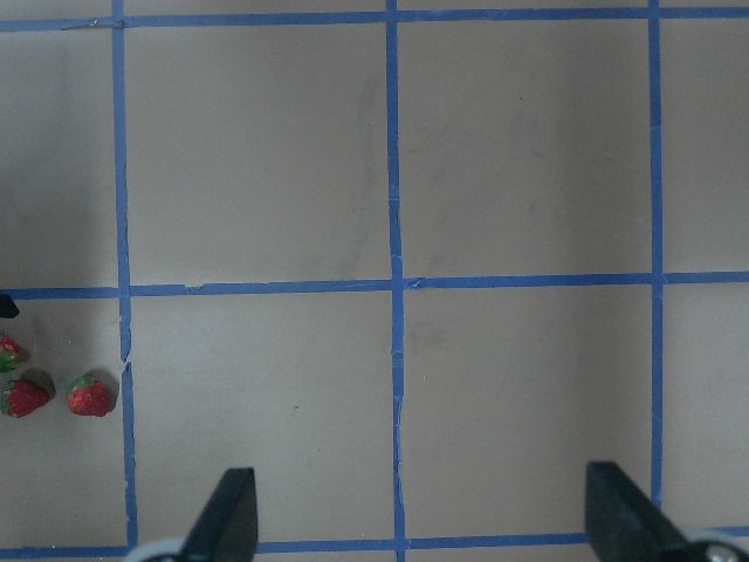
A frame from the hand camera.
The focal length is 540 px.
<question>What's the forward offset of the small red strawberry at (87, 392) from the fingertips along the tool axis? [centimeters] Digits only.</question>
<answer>29.6</answer>
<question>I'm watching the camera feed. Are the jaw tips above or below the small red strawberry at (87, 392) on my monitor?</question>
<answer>below</answer>
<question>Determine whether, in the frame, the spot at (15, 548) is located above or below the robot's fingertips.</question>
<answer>below</answer>
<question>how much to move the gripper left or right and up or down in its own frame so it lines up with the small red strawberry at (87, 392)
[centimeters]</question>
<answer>left: 26.3 and down: 6.8</answer>
